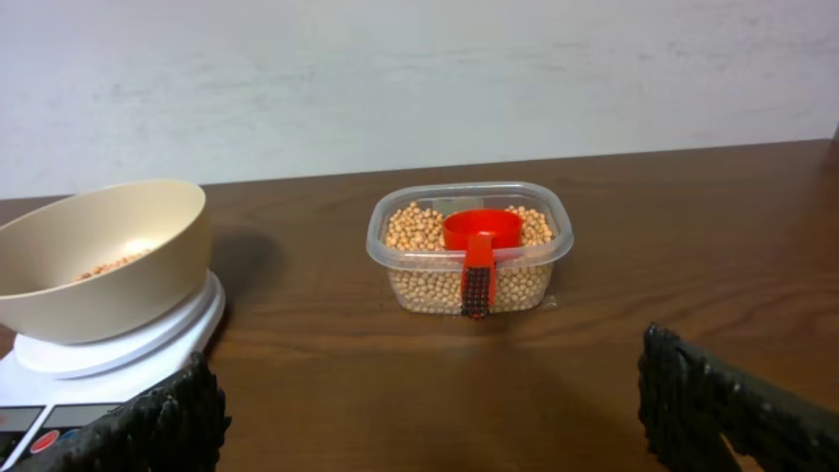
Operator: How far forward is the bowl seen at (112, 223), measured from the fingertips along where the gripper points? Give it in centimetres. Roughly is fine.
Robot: 29 cm.
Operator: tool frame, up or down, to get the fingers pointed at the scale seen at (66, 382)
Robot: Down.
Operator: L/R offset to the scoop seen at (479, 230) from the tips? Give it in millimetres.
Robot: Right 51 mm.
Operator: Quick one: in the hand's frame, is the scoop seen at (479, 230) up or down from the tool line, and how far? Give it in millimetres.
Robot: Down 73 mm.
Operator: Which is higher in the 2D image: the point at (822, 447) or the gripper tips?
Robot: The gripper tips.
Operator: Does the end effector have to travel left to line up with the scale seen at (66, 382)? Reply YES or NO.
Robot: YES.
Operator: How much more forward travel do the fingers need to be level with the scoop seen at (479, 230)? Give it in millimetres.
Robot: 252 mm.
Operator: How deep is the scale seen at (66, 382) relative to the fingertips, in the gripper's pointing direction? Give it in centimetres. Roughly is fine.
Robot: 15 cm.
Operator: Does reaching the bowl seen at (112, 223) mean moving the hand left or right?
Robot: Left.
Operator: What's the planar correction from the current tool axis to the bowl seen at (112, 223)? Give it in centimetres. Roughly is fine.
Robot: Left 28 cm, down 8 cm.
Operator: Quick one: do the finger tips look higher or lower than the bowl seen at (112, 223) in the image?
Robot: Lower.
